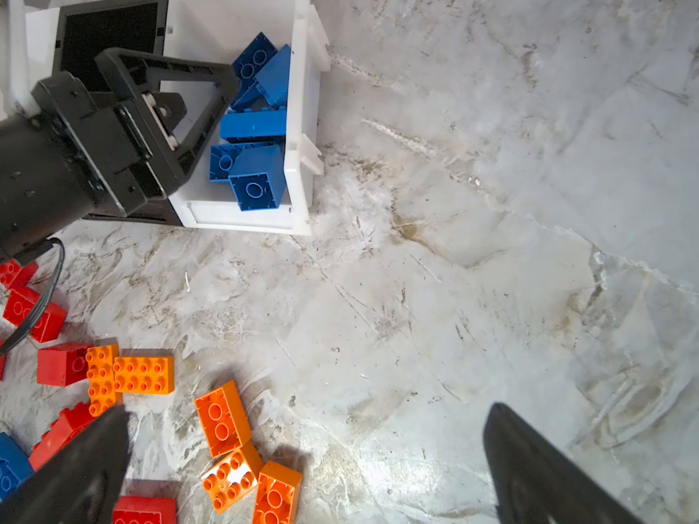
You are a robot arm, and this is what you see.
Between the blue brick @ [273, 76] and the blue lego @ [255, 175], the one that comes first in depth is the blue lego.
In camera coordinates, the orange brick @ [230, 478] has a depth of 0.307 m.
